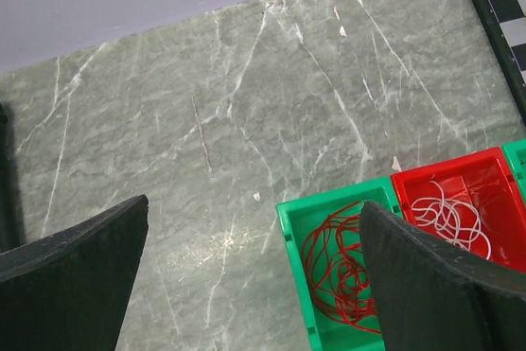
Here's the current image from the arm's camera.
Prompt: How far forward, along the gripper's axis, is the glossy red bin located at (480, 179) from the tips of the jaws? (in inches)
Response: 6.7 inches

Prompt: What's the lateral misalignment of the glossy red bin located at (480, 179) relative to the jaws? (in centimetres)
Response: right by 24.3 centimetres

